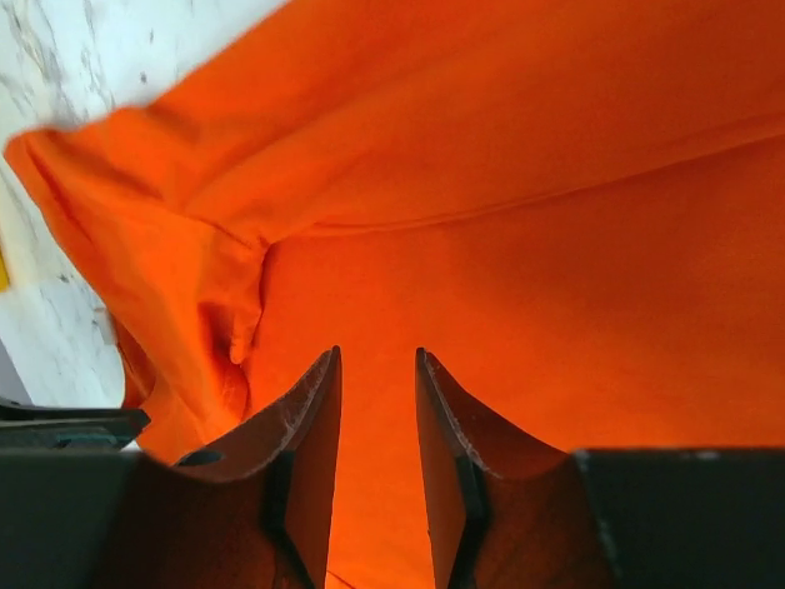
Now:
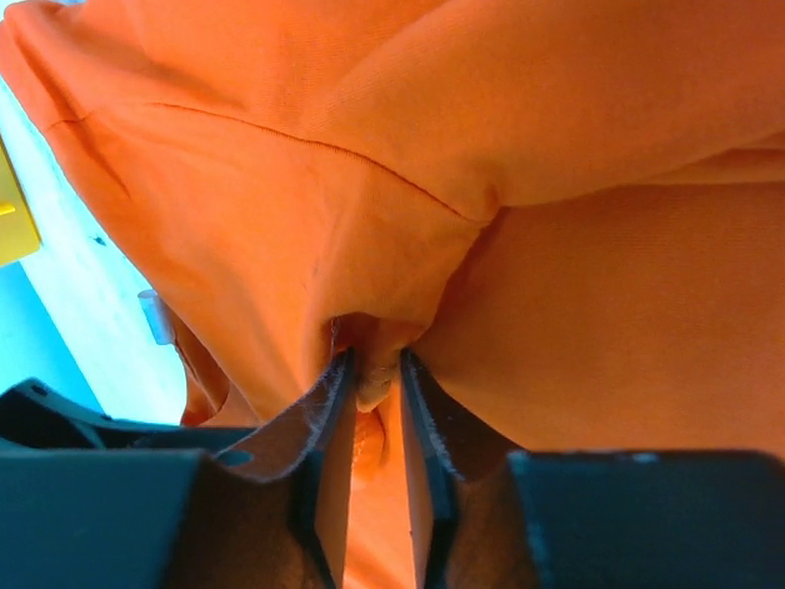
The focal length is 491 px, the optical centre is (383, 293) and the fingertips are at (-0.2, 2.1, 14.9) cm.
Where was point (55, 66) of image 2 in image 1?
[52, 167]
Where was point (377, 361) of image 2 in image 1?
[238, 335]
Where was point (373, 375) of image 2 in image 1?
[235, 343]
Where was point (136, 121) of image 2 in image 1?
[101, 200]
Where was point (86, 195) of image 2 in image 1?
[64, 246]
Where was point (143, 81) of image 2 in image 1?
[106, 180]
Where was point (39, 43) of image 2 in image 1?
[42, 154]
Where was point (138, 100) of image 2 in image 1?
[102, 189]
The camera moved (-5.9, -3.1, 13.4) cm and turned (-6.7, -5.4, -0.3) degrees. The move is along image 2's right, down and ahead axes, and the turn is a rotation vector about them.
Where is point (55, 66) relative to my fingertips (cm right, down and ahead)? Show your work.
In image 1: (52, 167)
Lens distortion: too large to triangulate
Depth by eye ~ 17.6 cm
Right of the camera ~ -12.0 cm
Down from the camera ~ -8.3 cm
Offset = (right, down, depth) - fingertips = (-12.0, -8.3, 17.6) - (-0.2, 2.1, 14.9) = (-11.8, -10.4, 2.7) cm
Is that point where the fingertips would close? no
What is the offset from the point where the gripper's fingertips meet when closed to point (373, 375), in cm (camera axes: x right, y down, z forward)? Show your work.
In image 1: (235, 343)
Lens distortion: small
With the camera's turn undone = (235, 343) rotated by (6.7, 5.4, 0.3) degrees = (285, 284)
Parallax in y = 284 - 375 = -91 px
Pixels from centre = 284 - 293 = -9 px
Depth = (focal length * move down - pixels from centre * move ahead) / parallax = (491 * (-3.1) - (-9) * 13.4) / (-91) = (-1522.1 - (-120.6)) / (-91) = -1401.5 / (-91) = 15.4 cm
Right of the camera = (x - centre x) * depth / focal length = (373 - 383) * 15.4 / 491 = -0.3 cm
Down from the camera = (y - centre y) * depth / focal length = (375 - 293) * 15.4 / 491 = 2.6 cm
Offset = (right, down, depth) - fingertips = (-0.3, 2.6, 15.4) - (-0.2, 2.1, 14.9) = (-0.1, 0.5, 0.5) cm
Is that point where the fingertips would close? yes
